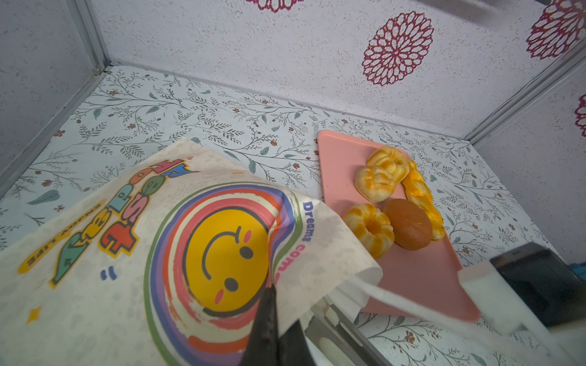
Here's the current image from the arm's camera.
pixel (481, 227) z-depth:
0.491 m
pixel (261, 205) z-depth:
0.138 m
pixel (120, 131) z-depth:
0.390 m
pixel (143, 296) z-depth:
0.119 m
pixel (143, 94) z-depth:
0.458 m
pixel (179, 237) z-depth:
0.133 m
